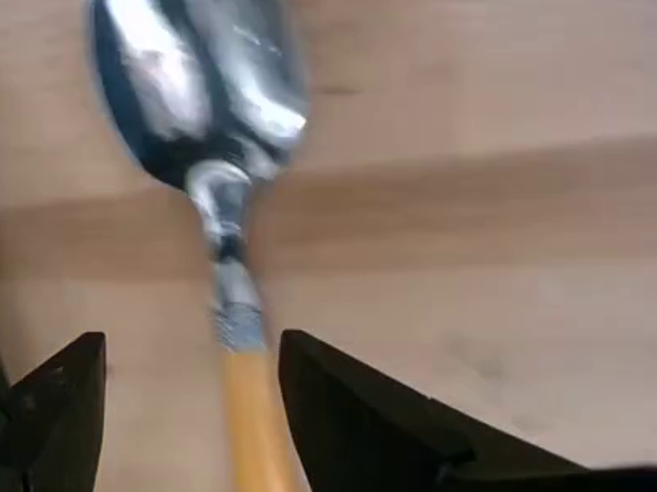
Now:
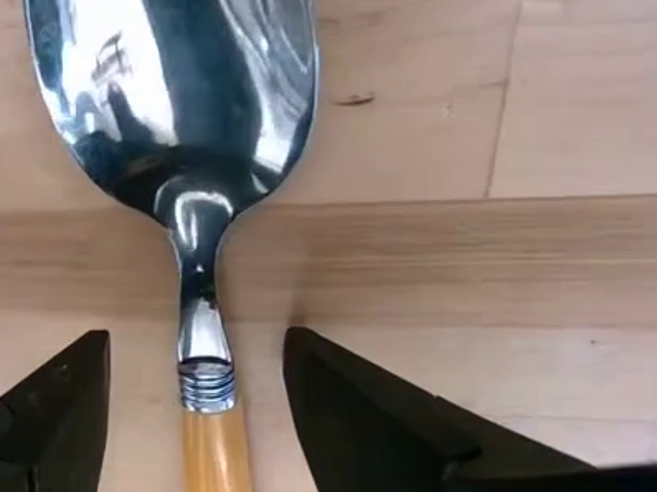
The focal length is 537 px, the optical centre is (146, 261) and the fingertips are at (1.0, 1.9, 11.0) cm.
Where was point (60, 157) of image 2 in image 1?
[115, 150]
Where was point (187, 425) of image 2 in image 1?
[226, 364]
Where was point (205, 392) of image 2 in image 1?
[241, 335]
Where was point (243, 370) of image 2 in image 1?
[272, 317]
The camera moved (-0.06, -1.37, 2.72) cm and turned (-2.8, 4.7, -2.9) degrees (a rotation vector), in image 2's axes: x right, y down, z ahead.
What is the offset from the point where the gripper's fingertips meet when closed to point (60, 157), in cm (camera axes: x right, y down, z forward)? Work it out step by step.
Match in image 1: (115, 150)
Lens distortion: small
Without the rotation = (115, 150) rotated by (2.8, -4.7, 2.9) degrees = (76, 119)
Parallax in y = 119 - 157 = -38 px
Pixels from centre = 119 - 261 = -142 px
Depth = (focal length · move down - pixels from centre · move ahead) / parallax = (537 · (-1.37) - (-142) · 2.72) / (-38) = (-735.69 - (-386.24)) / (-38) = -349.45 / (-38) = 9.2 cm
Right of the camera = (x - centre x) · depth / focal length = (60 - 146) · 9.2 / 537 = -1.5 cm
Down from the camera = (y - centre y) · depth / focal length = (157 - 261) · 9.2 / 537 = -1.8 cm
From the fingertips = (right, down, depth) - fingertips = (-1.5, -1.8, 9.2) - (1.0, 1.9, 11.0) = (-2.5, -3.7, -1.8) cm
Between the fingers? no
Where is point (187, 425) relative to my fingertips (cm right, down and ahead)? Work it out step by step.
Match in image 1: (226, 364)
Lens distortion: small
Without the rotation = (226, 364) rotated by (2.8, -4.7, 2.9) degrees = (176, 339)
Parallax in y = 339 - 425 = -86 px
Pixels from centre = 339 - 261 = 78 px
Depth = (focal length · move down - pixels from centre · move ahead) / parallax = (537 · (-1.37) - 78 · 2.72) / (-86) = (-735.69 - 212.16) / (-86) = -947.85 / (-86) = 11.0 cm
Right of the camera = (x - centre x) · depth / focal length = (187 - 146) · 11.0 / 537 = 0.8 cm
Down from the camera = (y - centre y) · depth / focal length = (425 - 261) · 11.0 / 537 = 3.4 cm
From the fingertips = (right, down, depth) - fingertips = (0.8, 3.4, 11.0) - (1.0, 1.9, 11.0) = (-0.2, 1.5, 0.0) cm
Between the fingers? maybe
